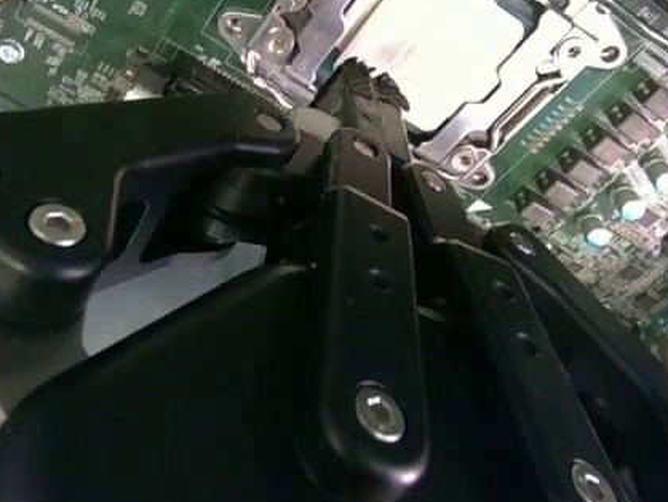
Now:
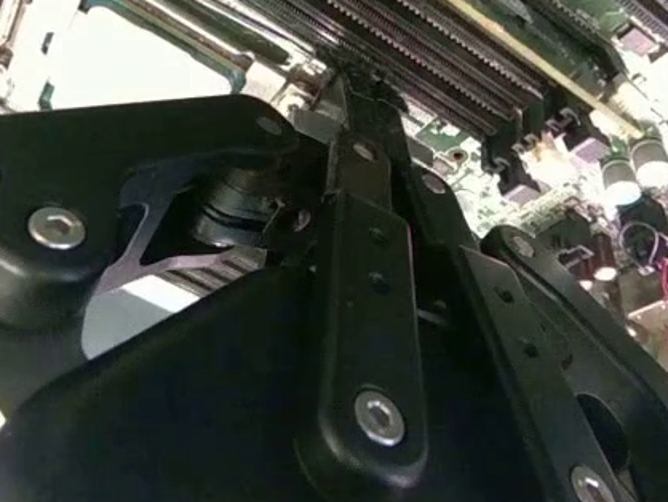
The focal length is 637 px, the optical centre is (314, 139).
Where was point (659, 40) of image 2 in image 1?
out of view
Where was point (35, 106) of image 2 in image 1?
[317, 72]
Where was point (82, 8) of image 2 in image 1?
out of view
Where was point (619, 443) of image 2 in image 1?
on the gripper
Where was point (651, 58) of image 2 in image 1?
out of view
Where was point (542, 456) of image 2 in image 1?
on the gripper
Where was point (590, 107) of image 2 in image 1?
out of view
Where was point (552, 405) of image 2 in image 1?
on the gripper
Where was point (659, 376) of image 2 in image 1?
on the gripper
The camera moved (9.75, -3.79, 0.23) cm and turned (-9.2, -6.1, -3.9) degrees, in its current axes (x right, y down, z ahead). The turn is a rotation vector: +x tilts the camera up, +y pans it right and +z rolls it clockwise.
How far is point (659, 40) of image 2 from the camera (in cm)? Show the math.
In image 1: out of view, so can't triangulate
Estimated depth ≈ 13.4 cm
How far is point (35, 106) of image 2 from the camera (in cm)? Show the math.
In image 1: (317, 72)
Lens distortion: small
Without the rotation = (317, 72) rotated by (9.2, 6.1, 3.9) degrees = (395, -32)
Disparity in x = 395 - 35 = 360 px
Pixels from centre = 395 - 314 = 81 px
Depth = (focal length · move right - pixels from centre · move ahead) / disparity = (637 · 9.75 - 81 · 0.23) / 360 = (6210.75 - 18.63) / 360 = 6192.12 / 360 = 17.2 cm
